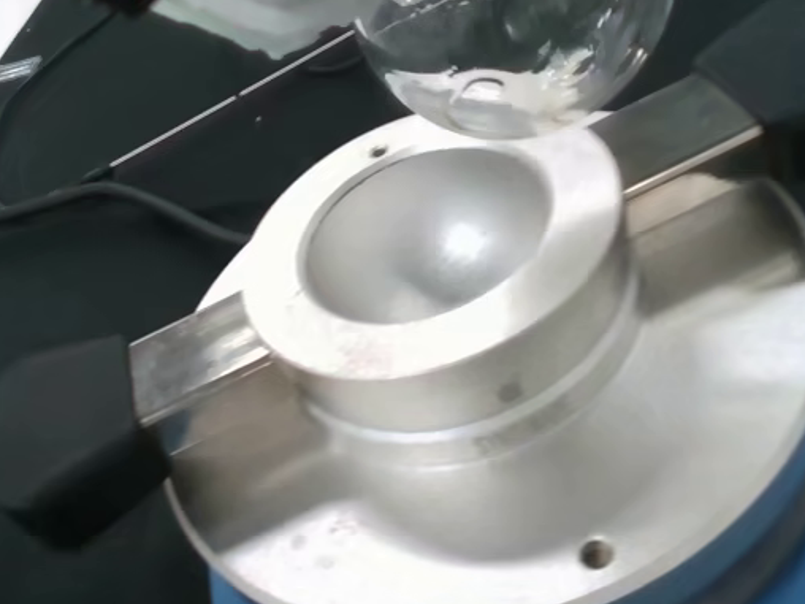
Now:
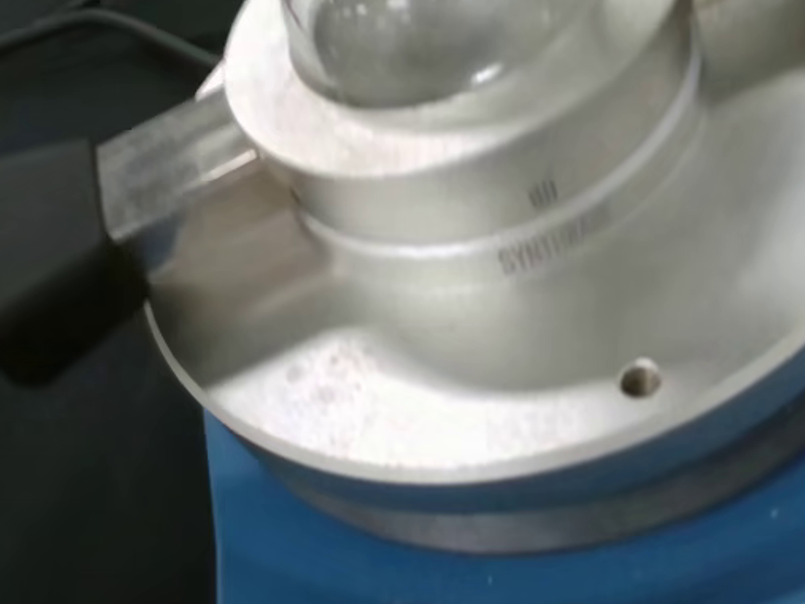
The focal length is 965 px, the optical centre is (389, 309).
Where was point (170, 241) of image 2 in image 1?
[191, 423]
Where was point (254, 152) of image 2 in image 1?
[265, 350]
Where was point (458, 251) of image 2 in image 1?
[440, 437]
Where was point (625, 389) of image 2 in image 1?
[584, 560]
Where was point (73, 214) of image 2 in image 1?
[110, 401]
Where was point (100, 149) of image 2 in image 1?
[133, 346]
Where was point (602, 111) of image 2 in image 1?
[557, 326]
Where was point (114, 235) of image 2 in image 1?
[143, 420]
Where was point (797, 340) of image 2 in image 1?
[723, 520]
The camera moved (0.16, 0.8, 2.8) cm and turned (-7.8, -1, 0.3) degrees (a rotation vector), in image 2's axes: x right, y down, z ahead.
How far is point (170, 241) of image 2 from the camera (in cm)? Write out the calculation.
Same point in image 1: (191, 423)
Lens distortion: small
With the camera's turn undone = (191, 423) rotated by (7.8, 1, -0.3) degrees = (210, 292)
Shift in y = 292 - 241 = 51 px
Pixels from centre = 292 - 309 = -17 px
Depth = (focal length * move down - pixels from centre * move ahead) / shift = (965 * 0.8 - (-17) * 2.8) / 51 = (772 - (-47.6)) / 51 = 819.6 / 51 = 16.1 cm
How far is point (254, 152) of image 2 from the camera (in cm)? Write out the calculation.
Same point in image 1: (265, 350)
Lens distortion: small
With the camera's turn undone = (265, 350) rotated by (7.8, 1, -0.3) degrees = (282, 219)
Shift in y = 219 - 152 = 67 px
Pixels from centre = 219 - 309 = -90 px
Depth = (focal length * move down - pixels from centre * move ahead) / shift = (965 * 0.8 - (-90) * 2.8) / 67 = (772 - (-252)) / 67 = 1024 / 67 = 15.3 cm
